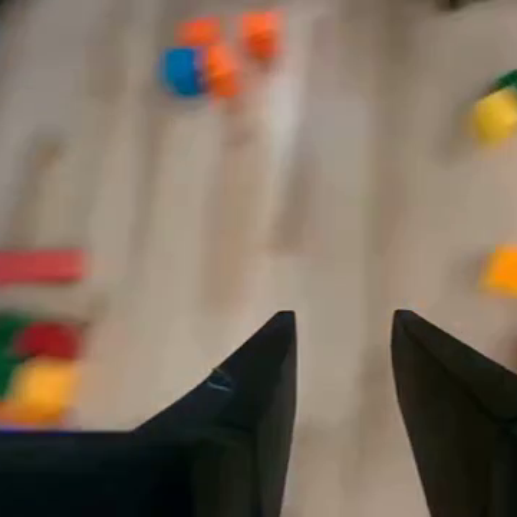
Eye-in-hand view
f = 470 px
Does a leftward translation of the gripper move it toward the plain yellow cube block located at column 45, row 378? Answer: yes
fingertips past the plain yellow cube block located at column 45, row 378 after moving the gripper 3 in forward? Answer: no
